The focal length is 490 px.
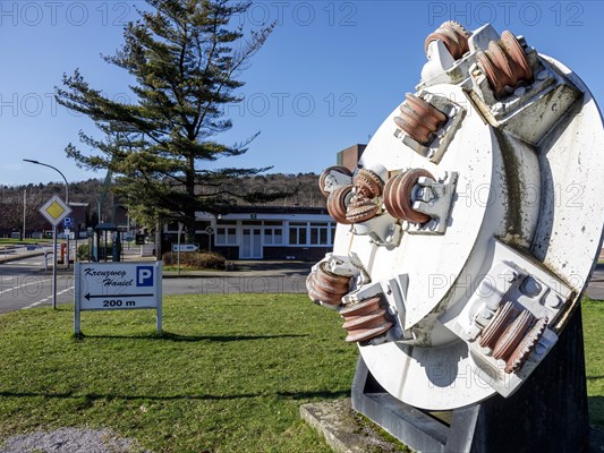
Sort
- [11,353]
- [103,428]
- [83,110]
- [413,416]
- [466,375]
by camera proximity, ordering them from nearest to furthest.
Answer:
1. [466,375]
2. [413,416]
3. [103,428]
4. [11,353]
5. [83,110]

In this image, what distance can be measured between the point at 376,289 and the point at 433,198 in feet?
2.20

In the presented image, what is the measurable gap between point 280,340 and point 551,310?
20.2 ft

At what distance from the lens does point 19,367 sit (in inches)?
253

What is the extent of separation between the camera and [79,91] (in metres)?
25.9

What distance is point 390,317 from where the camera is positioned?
299 cm

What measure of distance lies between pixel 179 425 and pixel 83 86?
2532cm

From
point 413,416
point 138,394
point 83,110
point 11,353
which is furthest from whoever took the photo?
point 83,110

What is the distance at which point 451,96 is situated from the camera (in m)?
3.20

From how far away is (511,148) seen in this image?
2.78 m

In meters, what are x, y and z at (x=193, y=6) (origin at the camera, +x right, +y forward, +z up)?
(-5.98, 27.03, 12.12)

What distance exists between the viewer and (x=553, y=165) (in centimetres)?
279

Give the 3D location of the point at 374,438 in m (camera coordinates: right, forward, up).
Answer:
(0.53, 3.59, -1.56)

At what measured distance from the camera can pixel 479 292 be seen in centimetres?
252

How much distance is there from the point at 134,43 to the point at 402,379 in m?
27.0

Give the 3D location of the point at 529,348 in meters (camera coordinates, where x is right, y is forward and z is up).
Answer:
(1.07, 2.27, -0.57)

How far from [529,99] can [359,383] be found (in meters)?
2.56

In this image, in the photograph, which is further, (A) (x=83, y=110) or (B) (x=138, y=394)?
(A) (x=83, y=110)

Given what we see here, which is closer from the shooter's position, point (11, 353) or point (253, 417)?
point (253, 417)

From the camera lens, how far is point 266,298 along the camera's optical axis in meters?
14.0

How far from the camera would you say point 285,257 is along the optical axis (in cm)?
3438

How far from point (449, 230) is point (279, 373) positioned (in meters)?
3.92

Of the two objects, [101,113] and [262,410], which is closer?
[262,410]
